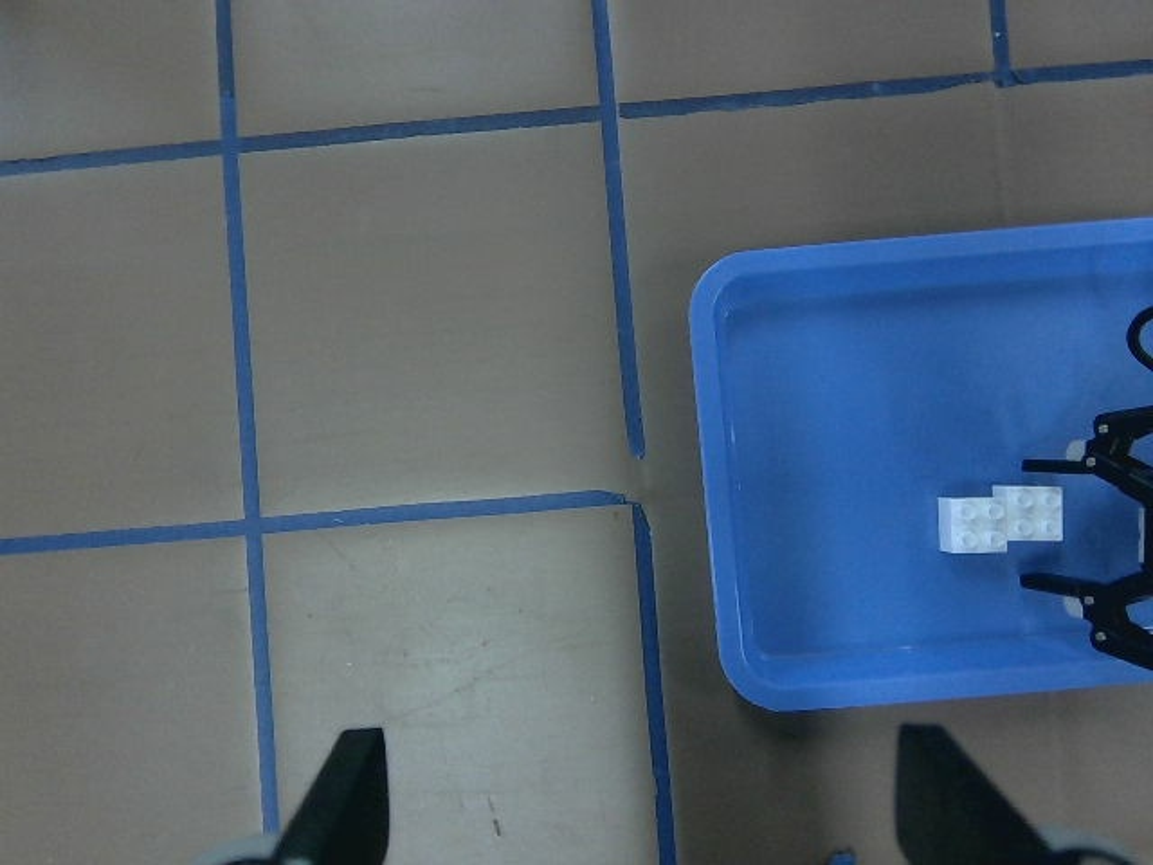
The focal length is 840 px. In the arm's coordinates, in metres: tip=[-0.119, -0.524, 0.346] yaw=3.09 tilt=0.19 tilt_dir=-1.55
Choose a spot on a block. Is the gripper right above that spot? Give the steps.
Block: at (970, 523)
Spot straight below the gripper: (616, 575)
Gap right in the image ~ 0.208 m
Gap up in the image ~ 0.028 m
Image right, in the arm's axes = (cos(yaw), sin(yaw)) = (cos(3.09), sin(3.09)) = (-0.999, 0.052)
Image up, in the arm's axes = (-sin(yaw), cos(yaw)) = (-0.052, -0.999)
Move = gap right * image right + gap up * image up = 0.208 * (-0.999, 0.052) + 0.028 * (-0.052, -0.999) = (-0.209, -0.017) m
Target = tip + move = (-0.119, -0.524) + (-0.209, -0.017) = (-0.328, -0.541) m
Length of the move = sqrt((-0.209)**2 + (-0.017)**2) = 0.210 m
Lined up (within 0.02 m)? 0.210 >= 0.02, so no
